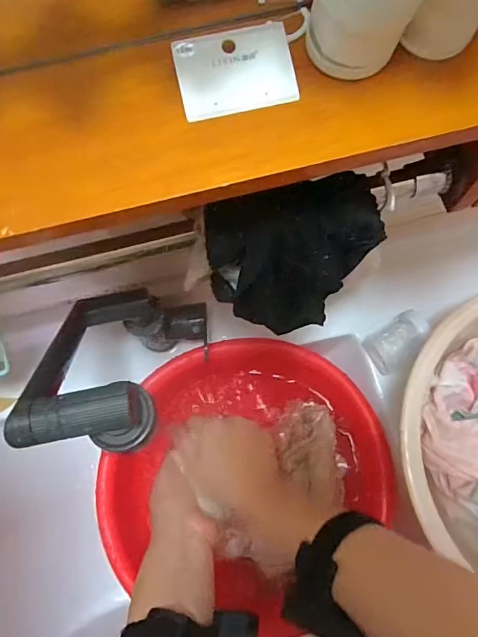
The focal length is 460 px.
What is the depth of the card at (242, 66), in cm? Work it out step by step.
Endpoints: (177, 83), (291, 60)
Real span: about 5.5 cm
Apparent span = sqrt((291 - 177)^2 + (83 - 60)^2) = 116 px
Distance from the camera = focal length * real span / apparent span = 460 * 5.5 / 116 = 21.8 cm
